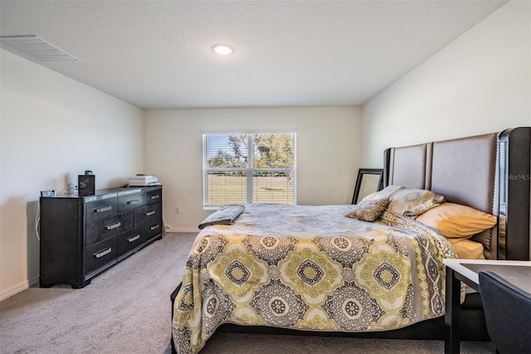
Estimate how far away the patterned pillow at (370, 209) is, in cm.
209.0
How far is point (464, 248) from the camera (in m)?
1.479
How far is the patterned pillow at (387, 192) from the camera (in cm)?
226.7
